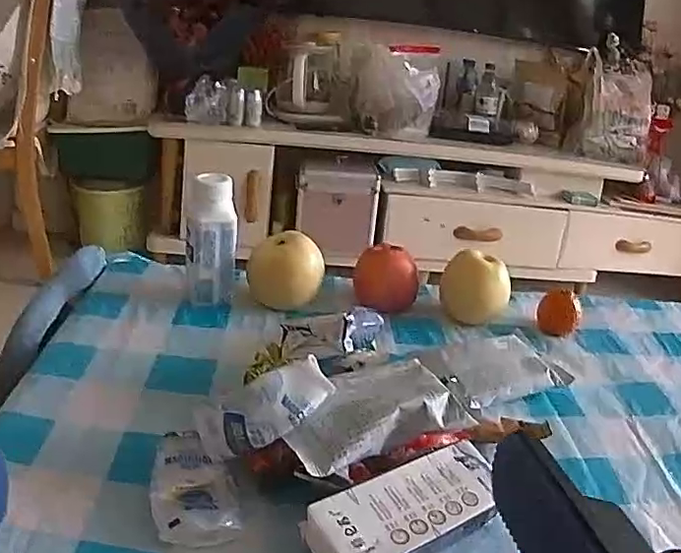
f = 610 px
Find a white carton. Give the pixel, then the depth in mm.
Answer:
(399, 517), 334 millimetres
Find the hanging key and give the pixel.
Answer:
No hanging key in view, so I can't say.
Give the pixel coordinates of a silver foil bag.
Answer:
(368, 417)
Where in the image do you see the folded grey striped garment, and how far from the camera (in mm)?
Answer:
I don't see the folded grey striped garment anywhere in the frame.
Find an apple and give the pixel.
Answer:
(384, 277)
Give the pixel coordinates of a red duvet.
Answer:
I can't tell, because I don't see any red duvet.
